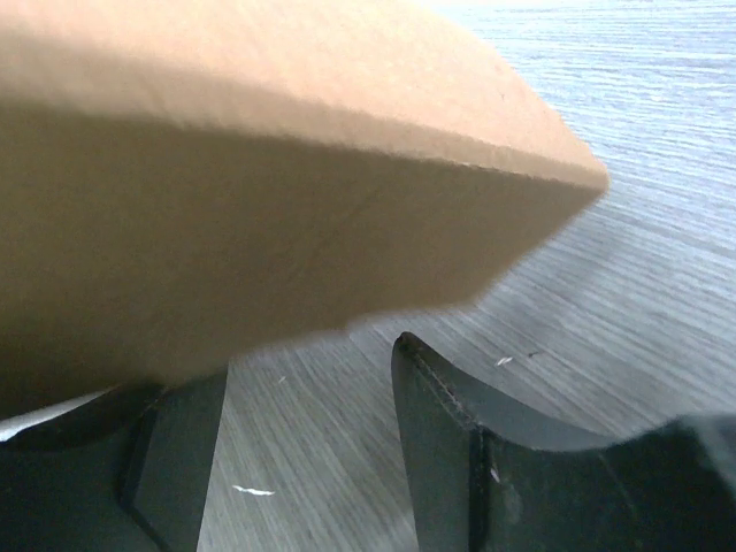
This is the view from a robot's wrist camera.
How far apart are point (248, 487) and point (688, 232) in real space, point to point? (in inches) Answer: 8.0
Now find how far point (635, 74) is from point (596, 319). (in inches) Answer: 5.6
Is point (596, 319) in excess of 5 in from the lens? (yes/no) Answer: Yes.
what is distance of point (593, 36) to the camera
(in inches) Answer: 11.6
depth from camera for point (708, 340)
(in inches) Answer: 6.5
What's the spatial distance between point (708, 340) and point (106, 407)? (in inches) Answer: 6.8
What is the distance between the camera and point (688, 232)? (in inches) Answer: 7.5
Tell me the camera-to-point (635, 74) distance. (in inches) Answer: 10.2
